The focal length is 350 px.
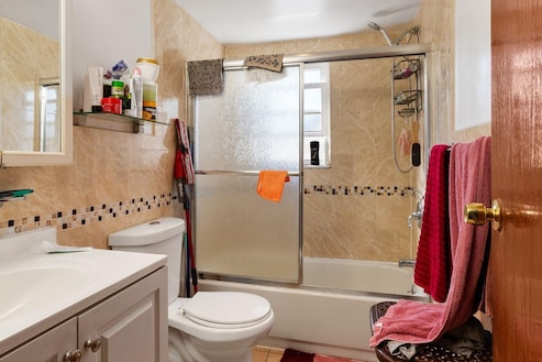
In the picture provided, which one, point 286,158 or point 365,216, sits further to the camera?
point 365,216

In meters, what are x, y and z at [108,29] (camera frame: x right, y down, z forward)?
(-0.83, -0.77, 1.68)

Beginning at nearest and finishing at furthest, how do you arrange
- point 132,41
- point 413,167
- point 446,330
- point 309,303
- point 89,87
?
point 446,330
point 89,87
point 132,41
point 309,303
point 413,167

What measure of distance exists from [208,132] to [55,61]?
126 centimetres

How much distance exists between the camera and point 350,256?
2.99 meters

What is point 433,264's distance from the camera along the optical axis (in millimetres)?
1276

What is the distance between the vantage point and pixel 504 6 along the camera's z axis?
668 millimetres

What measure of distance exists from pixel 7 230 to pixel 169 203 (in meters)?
1.11

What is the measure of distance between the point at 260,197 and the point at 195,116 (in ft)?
2.47

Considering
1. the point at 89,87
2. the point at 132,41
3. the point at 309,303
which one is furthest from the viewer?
the point at 309,303

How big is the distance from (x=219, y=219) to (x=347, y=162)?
47.8 inches

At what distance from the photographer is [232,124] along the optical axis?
2.40 metres

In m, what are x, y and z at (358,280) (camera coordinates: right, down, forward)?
(0.71, 0.80, 2.91)

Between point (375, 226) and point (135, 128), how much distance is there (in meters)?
2.04

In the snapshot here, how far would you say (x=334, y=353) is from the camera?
2.22 meters

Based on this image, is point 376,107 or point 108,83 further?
point 376,107

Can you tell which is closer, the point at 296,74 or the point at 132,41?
the point at 132,41

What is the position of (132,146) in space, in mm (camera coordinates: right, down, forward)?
(-766, -189, 1857)

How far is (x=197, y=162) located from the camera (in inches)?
97.0

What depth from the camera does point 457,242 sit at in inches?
44.0

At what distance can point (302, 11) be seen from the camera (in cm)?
245

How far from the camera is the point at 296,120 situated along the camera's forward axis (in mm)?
2281

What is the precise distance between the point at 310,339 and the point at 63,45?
207 cm
